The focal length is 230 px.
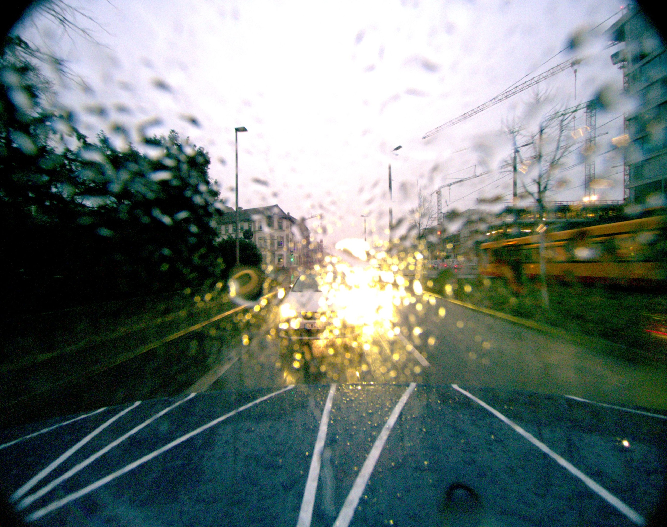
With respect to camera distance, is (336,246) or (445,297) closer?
(445,297)

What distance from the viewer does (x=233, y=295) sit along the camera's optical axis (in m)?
10.6

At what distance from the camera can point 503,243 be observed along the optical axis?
56.6ft

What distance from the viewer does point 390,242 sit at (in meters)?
22.7

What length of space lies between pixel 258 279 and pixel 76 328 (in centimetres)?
974

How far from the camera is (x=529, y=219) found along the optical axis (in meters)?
61.8

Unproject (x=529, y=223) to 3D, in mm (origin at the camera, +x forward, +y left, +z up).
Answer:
(64047, -53295, 11653)

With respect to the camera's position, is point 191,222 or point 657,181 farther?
point 657,181

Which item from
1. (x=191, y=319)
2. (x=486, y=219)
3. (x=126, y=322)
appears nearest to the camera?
(x=126, y=322)

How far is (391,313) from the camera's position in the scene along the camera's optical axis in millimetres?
7772

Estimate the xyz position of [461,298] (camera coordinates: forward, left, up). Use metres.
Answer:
(9.63, -5.19, -1.32)

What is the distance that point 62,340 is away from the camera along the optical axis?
3.99 m

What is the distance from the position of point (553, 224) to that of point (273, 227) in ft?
251

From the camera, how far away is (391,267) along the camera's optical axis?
22.6 m

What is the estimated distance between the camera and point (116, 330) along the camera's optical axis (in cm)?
498

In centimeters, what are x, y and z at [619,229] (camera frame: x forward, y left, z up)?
(1005, -1222, 155)

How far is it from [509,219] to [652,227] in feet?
209

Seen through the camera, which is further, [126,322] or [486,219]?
[486,219]

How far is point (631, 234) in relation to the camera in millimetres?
9669

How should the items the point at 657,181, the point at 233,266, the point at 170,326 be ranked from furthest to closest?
the point at 657,181
the point at 233,266
the point at 170,326

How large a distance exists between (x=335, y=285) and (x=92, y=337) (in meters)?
5.27

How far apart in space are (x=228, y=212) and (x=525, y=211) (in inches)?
3225

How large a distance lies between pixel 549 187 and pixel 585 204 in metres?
80.6
